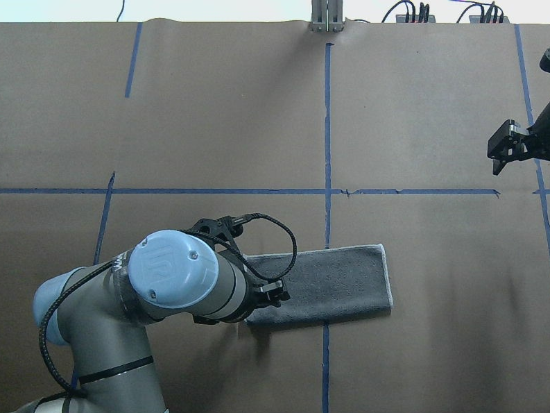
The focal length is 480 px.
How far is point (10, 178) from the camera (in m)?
0.898
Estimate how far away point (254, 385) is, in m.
0.774
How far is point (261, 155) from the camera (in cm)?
92.8
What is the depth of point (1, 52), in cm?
100.3
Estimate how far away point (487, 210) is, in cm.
88.9
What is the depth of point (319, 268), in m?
0.834
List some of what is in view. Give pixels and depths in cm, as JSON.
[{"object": "aluminium frame post", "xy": [327, 15], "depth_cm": 99.0}]
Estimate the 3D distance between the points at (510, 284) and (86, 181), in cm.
78.8
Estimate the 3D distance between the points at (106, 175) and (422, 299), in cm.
62.0
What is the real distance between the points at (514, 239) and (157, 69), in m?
0.773
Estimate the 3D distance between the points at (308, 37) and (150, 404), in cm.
81.0
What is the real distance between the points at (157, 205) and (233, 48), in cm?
38.4
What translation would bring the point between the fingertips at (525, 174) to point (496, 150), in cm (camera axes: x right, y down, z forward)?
-6.5, -2.3, -6.5
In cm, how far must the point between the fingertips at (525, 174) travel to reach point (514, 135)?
11.5
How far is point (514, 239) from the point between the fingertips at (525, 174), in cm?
16.4
